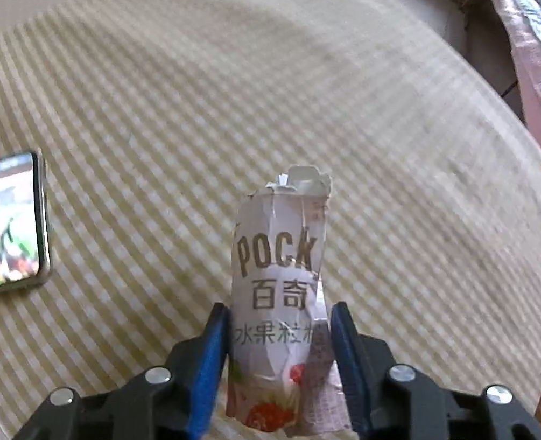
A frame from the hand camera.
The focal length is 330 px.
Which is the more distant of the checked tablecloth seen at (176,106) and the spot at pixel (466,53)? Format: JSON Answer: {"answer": "spot at pixel (466,53)"}
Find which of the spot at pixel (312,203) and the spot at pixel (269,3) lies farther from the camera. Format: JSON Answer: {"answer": "spot at pixel (269,3)"}
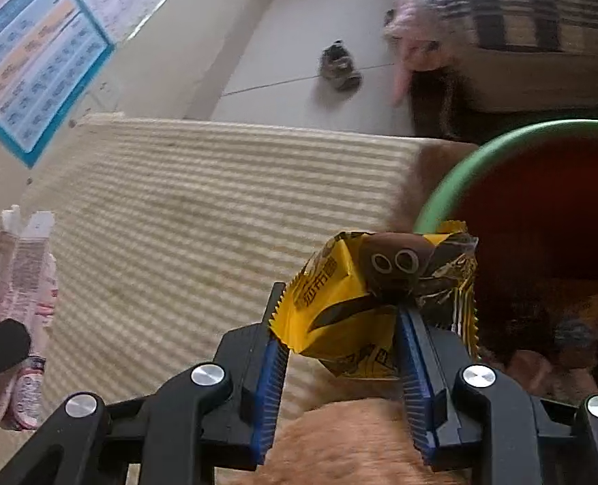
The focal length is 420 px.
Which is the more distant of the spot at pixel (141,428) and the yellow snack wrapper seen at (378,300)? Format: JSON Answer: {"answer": "yellow snack wrapper seen at (378,300)"}
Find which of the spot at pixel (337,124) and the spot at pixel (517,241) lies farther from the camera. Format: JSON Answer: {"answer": "spot at pixel (337,124)"}
